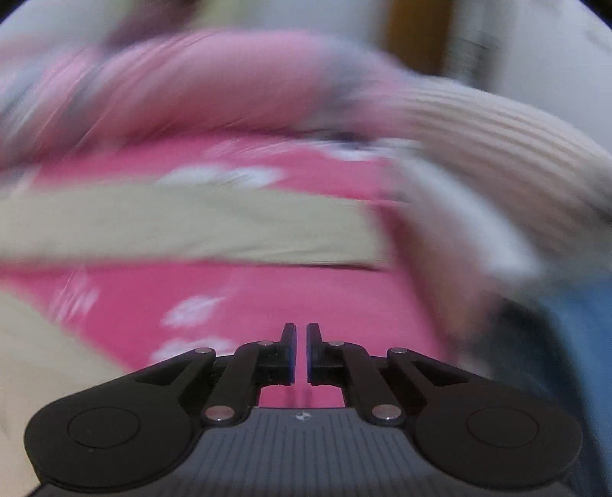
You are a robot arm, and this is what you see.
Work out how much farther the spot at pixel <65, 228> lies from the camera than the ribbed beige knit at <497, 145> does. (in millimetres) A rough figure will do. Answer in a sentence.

The front-to-back separation from the ribbed beige knit at <497, 145> back to the spot at pixel <65, 228> is 124mm.

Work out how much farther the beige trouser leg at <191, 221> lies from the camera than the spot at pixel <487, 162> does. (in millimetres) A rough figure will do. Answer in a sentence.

The front-to-back separation from the spot at pixel <487, 162> back to the beige trouser leg at <191, 221> is 171mm.

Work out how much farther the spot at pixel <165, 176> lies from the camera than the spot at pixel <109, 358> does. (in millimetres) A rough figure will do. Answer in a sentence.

The front-to-back separation from the spot at pixel <109, 358> back to the spot at pixel <165, 176> is 250mm.

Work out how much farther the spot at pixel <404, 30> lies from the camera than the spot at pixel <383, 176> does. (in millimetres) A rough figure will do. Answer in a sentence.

The front-to-back separation from the spot at pixel <383, 176> back to the spot at pixel <404, 30> is 911mm.

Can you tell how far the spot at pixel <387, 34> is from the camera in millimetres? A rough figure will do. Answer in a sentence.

The spot at pixel <387, 34> sits 1470mm from the camera.

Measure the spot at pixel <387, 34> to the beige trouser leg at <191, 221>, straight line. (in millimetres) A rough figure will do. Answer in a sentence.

A string stretched from the spot at pixel <387, 34> to the beige trouser leg at <191, 221> would measure 2043mm.

